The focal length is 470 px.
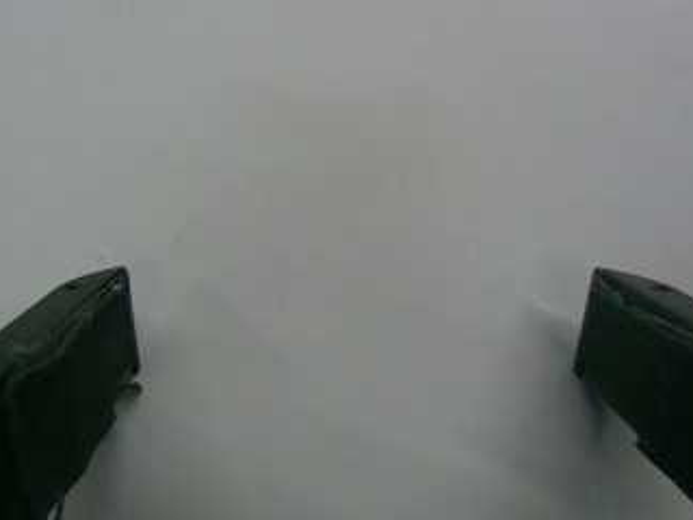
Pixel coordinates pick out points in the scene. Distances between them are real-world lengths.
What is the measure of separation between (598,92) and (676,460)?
4.35 inches

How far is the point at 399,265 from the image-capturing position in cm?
11.1

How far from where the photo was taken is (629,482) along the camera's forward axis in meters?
0.095

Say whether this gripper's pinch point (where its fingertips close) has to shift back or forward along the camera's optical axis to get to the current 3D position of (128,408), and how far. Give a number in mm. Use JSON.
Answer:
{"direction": "back", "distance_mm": 20}

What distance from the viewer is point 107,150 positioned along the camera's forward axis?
12.0 centimetres

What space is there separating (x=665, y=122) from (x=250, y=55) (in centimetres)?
12.2

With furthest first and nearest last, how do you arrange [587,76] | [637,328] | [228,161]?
[587,76] → [228,161] → [637,328]

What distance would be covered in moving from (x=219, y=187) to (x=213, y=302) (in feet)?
0.101

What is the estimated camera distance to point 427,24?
0.151 m

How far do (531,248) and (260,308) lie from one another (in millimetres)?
66

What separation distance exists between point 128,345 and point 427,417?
0.196 feet

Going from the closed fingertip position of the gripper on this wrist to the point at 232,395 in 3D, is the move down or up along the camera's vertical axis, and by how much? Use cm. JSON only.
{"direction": "down", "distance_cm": 2.1}

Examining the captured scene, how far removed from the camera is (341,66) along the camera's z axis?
139 millimetres

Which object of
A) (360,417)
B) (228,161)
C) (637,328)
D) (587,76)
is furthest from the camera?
(587,76)

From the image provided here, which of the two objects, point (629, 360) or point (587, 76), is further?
point (587, 76)

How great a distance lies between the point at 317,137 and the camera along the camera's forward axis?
0.126 metres

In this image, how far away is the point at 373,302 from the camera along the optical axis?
0.351ft

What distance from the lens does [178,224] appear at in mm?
112

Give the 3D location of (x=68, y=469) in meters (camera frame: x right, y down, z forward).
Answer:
(-0.037, 0.028, 0.061)

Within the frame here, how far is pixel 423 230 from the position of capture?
11.6 cm

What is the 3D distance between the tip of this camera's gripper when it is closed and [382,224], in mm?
17

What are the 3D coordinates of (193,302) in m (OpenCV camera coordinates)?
(-0.034, 0.009, 0.103)

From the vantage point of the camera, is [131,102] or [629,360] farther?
[131,102]

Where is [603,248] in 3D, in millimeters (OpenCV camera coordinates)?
(62, -3, 118)

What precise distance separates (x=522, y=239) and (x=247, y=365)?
0.072m

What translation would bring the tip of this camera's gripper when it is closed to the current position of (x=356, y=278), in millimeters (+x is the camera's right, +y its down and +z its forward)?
(1, -2, -4)
